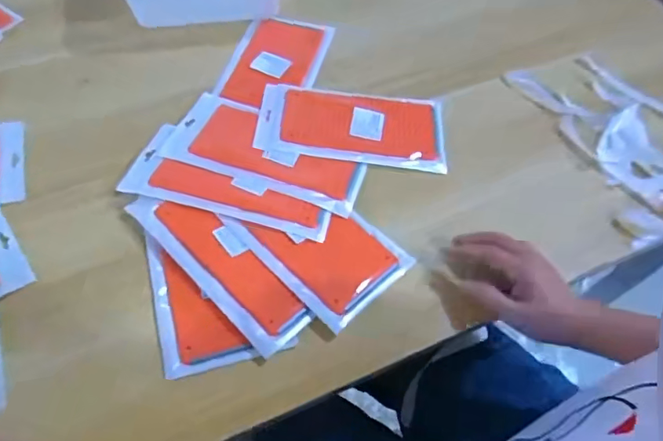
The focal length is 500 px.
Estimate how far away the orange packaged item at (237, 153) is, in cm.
62.2
